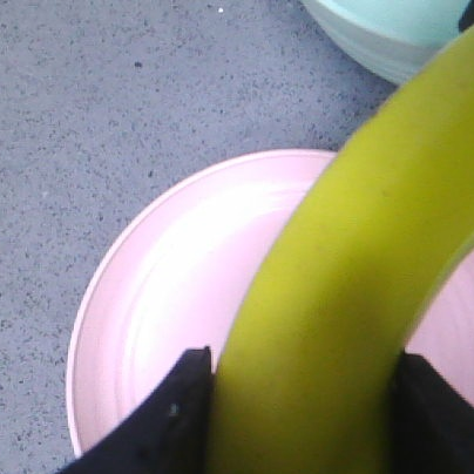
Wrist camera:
Answer farther or closer: relative to the camera, which way must the banana at (473, 135) move to reach the plate at (166, 290)? Answer: farther
If the gripper moves right, does it get farther from the plate at (166, 290)? True or false? Answer: True.
Left or right: which lateral move takes the gripper toward the banana at (473, 135)? Answer: right
Is the Euclidean distance from the gripper fingertips to the bowl at (392, 35) at most 32 centimetres? True or false? Answer: True.
